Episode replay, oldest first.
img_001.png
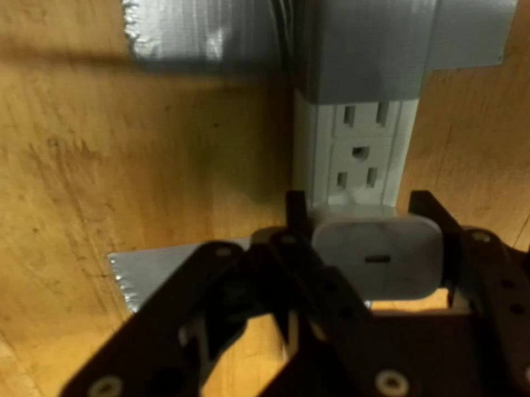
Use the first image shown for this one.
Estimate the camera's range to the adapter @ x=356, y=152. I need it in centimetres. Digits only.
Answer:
16.4
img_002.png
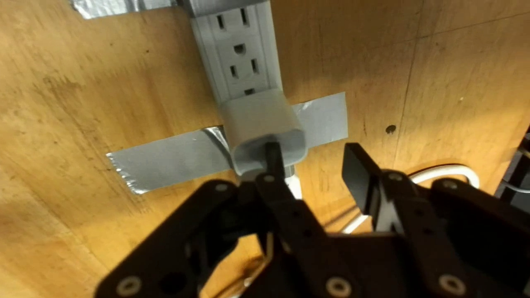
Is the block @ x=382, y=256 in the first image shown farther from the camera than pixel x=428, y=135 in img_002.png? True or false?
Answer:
false
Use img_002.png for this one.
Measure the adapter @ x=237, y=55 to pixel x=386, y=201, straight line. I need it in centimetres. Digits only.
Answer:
11.4
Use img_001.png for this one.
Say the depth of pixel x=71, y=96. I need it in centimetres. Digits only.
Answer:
16.0
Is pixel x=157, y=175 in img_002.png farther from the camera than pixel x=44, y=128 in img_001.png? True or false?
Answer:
true
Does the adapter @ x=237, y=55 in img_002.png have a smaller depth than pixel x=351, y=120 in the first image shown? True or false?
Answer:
false
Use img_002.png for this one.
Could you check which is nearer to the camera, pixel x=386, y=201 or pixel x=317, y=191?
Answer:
pixel x=386, y=201
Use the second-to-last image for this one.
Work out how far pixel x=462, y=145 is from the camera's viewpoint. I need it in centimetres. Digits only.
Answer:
19.8
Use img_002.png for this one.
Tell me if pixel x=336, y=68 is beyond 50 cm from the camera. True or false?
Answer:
false
